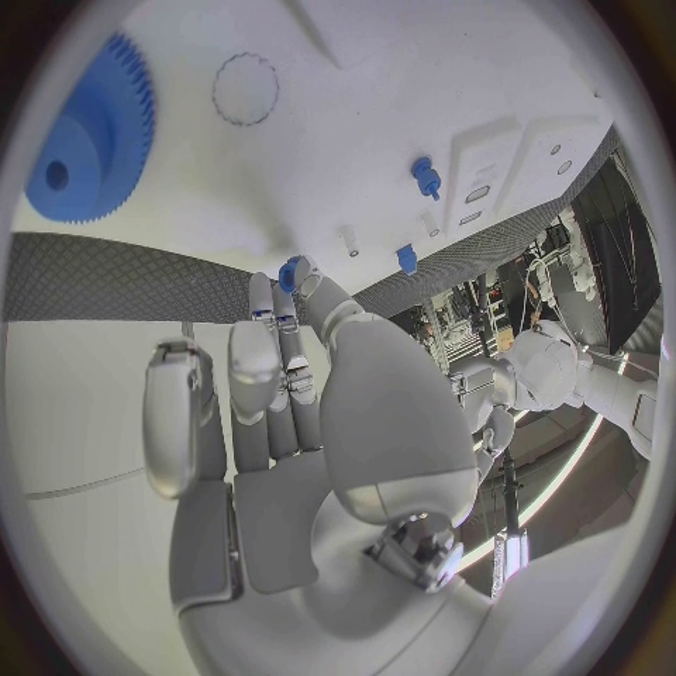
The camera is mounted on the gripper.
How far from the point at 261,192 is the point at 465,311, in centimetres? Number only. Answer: 78.7
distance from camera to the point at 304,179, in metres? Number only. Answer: 0.090
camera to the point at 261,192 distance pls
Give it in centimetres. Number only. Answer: 8.8
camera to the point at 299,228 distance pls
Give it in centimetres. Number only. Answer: 12.7
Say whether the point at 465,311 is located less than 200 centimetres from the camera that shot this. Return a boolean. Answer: true
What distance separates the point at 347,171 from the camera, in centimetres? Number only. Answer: 9.3
